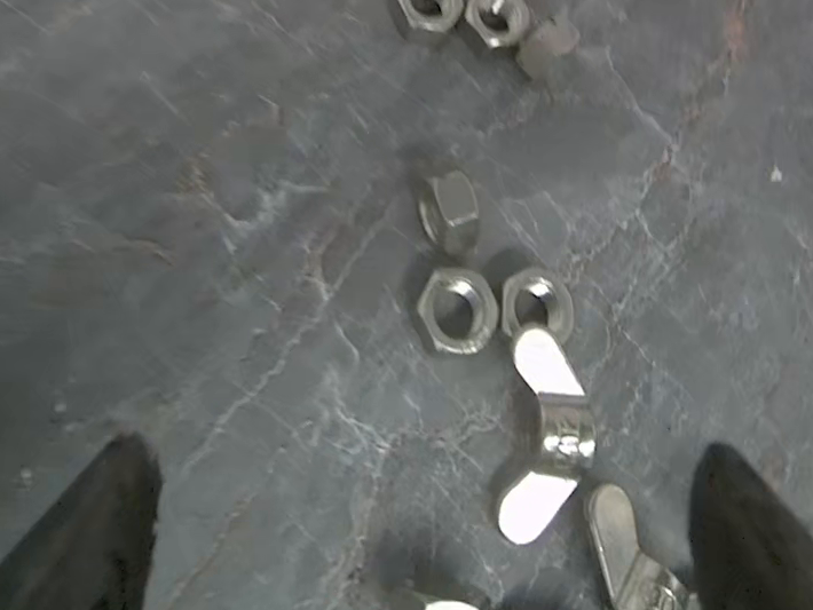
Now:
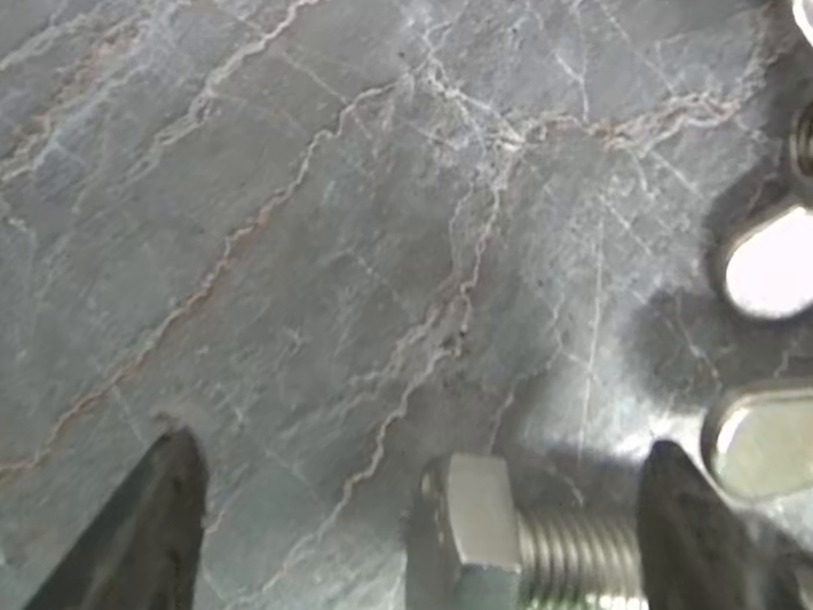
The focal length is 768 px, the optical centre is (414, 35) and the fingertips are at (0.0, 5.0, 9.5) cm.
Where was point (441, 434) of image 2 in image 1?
out of view
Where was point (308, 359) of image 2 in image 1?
[270, 594]
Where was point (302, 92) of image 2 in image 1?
[269, 426]
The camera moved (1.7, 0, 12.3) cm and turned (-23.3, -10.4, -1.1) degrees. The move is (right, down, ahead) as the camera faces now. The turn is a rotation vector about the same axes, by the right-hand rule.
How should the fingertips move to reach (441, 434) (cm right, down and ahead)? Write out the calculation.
In image 1: out of view, so can't triangulate
Estimated depth ≈ 11.3 cm
Right of the camera ≈ 0.4 cm
Down from the camera ≈ 5.5 cm
From the fingertips = (right, down, depth) − fingertips = (0.4, 5.5, 11.3) − (0.0, 5.0, 9.5) = (0.4, 0.5, 1.8) cm
Would the fingertips close on that exact spot? maybe
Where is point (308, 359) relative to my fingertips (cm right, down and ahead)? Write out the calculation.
In image 1: (270, 594)
Lens distortion: small, but non-square pixels can throw off triangulation
Estimated depth ≈ 11.2 cm
Right of the camera ≈ -1.5 cm
Down from the camera ≈ 4.4 cm
From the fingertips = (right, down, depth) − fingertips = (-1.5, 4.4, 11.2) − (0.0, 5.0, 9.5) = (-1.5, -0.6, 1.7) cm
Would the fingertips close on that exact spot? no
